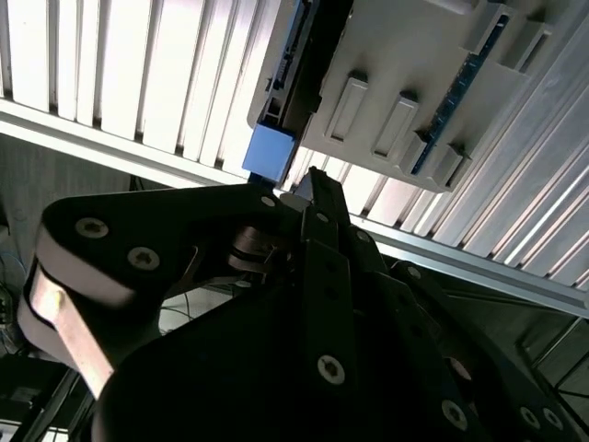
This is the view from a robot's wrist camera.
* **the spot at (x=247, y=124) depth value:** 0.337 metres.
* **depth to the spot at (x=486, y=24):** 0.265 metres.
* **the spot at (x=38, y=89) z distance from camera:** 0.324 metres.
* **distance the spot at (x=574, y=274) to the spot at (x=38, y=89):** 0.595 metres.
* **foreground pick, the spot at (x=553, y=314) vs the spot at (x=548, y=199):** The spot at (x=548, y=199).
